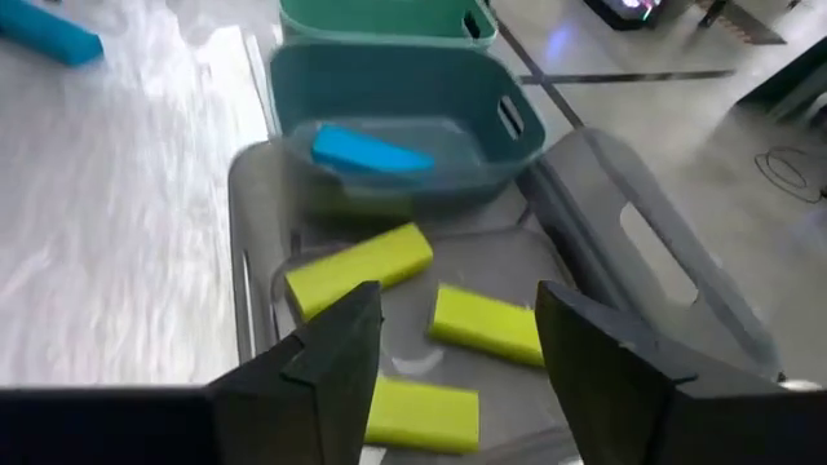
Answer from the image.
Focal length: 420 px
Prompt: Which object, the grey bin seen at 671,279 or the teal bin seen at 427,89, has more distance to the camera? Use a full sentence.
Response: Given the grey bin seen at 671,279 and the teal bin seen at 427,89, the farther one from the lens is the teal bin.

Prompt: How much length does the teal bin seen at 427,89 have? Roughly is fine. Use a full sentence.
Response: The physical length of the teal bin seen at 427,89 comes to roughly 171 millimeters.

